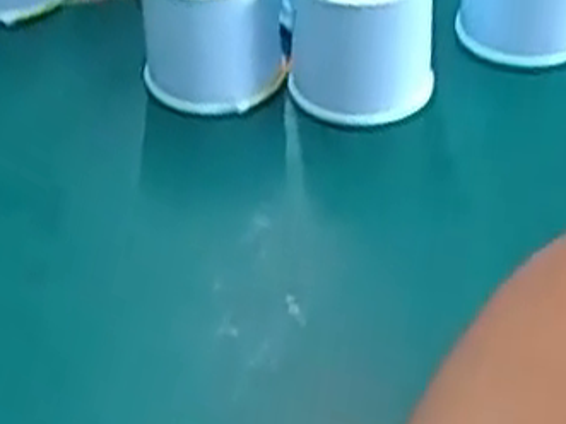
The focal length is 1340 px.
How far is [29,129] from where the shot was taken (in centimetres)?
50.5

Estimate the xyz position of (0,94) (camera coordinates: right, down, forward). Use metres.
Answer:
(-0.114, -0.047, 0.540)

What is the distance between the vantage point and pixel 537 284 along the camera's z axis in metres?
0.29

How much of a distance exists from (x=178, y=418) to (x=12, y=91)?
202mm

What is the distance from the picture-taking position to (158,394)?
0.39 metres

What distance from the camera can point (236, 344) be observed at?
413mm

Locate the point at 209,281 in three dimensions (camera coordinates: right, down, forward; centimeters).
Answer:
(-2.4, 2.3, 44.4)

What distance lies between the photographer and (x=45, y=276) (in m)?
0.43

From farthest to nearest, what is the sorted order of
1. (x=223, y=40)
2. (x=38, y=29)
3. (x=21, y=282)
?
(x=38, y=29) → (x=223, y=40) → (x=21, y=282)

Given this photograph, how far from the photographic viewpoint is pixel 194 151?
0.51m

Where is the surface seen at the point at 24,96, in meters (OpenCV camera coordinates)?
(-0.103, -0.046, 0.534)

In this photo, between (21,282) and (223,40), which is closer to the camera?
(21,282)

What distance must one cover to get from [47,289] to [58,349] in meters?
0.03

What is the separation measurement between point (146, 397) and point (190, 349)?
0.073 feet

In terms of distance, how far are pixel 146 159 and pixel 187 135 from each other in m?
0.03

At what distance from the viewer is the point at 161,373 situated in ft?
1.31

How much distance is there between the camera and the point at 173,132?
0.51 m

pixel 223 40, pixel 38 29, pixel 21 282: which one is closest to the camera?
pixel 21 282

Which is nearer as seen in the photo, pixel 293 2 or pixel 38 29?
pixel 293 2

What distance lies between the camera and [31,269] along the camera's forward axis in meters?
0.43

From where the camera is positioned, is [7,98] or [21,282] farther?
[7,98]

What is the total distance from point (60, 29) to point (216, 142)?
4.24 inches

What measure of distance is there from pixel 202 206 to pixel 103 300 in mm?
70
